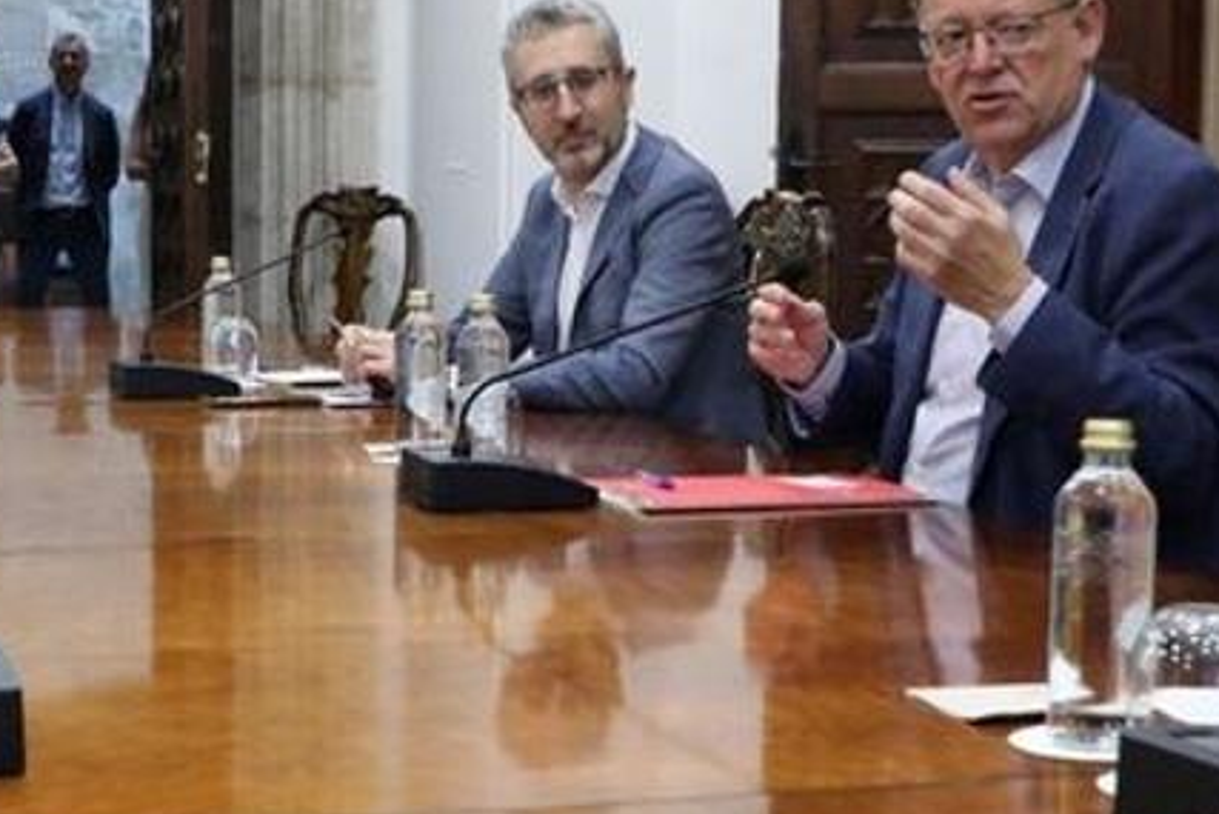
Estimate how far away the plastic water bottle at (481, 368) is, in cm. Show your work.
Edges: (480, 294), (489, 455)
Real span ≈ 20.9 cm
Span in the image = √((489 - 480)² + (455 - 294)²) = 161 px
Focal length ≈ 3030 px
Distance = focal length · real span / span in the image = 3030 · 20.9 / 161 = 393.3 cm
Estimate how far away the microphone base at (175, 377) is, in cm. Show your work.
Edges: (109, 383), (241, 383)
Real span ≈ 18.8 cm
Span in the image = 241 - 109 = 132 px
Distance = focal length · real span / span in the image = 3030 · 18.8 / 132 = 431.5 cm
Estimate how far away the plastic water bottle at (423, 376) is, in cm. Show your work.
Edges: (419, 288), (426, 444)
Real span ≈ 19.7 cm
Span in the image = √((426 - 419)² + (444 - 288)²) = 156 px
Distance = focal length · real span / span in the image = 3030 · 19.7 / 156 = 382.6 cm
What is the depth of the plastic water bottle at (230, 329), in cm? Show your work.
Edges: (229, 258), (232, 383)
Real span ≈ 19.8 cm
Span in the image = √((232 - 229)² + (383 - 258)²) = 125 px
Distance = focal length · real span / span in the image = 3030 · 19.8 / 125 = 480.0 cm
